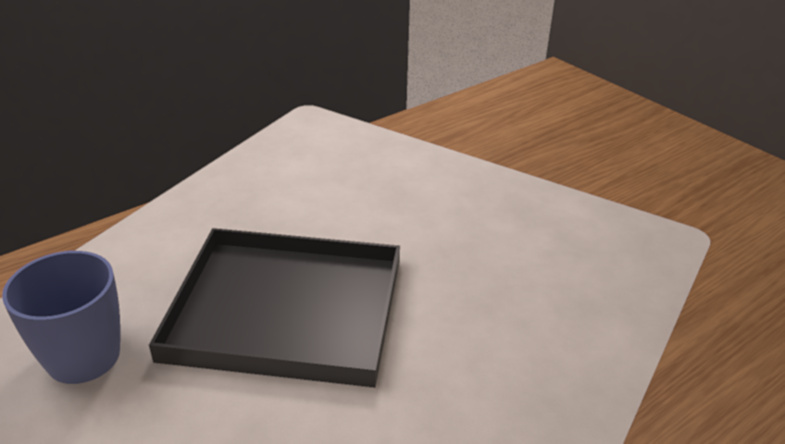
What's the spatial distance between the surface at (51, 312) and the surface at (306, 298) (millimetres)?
181
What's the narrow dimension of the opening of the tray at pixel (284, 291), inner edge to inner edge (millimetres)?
130
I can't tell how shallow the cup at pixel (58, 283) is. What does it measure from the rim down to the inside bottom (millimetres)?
67
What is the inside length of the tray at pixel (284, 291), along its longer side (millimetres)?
153
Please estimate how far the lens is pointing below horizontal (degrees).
37
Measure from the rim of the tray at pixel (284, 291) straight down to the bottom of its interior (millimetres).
15
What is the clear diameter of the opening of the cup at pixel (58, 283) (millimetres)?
63
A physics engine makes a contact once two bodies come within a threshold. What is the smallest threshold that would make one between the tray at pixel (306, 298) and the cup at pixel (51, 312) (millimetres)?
21
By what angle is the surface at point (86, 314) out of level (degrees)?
89
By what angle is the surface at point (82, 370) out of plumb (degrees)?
11
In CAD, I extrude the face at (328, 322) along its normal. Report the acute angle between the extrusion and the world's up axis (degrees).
0
